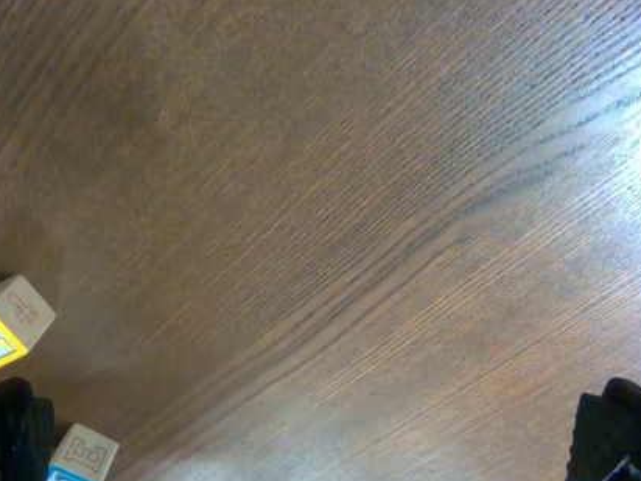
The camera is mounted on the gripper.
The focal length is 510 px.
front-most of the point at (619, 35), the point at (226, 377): the point at (619, 35)
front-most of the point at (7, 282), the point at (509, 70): the point at (509, 70)
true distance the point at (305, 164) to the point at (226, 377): 13.2 cm
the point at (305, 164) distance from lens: 22.4 cm
